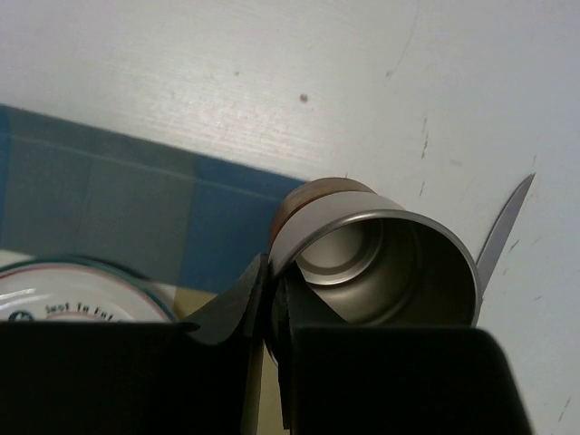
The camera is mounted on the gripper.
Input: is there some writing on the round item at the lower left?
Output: yes, there's some dark lettering on it.
Input: Depth of the metal cup at (381, 263) from the viewer in centimetres?
Output: 19.2 cm.
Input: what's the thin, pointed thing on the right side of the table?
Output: a knife blade
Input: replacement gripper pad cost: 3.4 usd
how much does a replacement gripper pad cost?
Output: a replacement gripper pad costs 3.4 usd.
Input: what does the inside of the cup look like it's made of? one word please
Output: metal
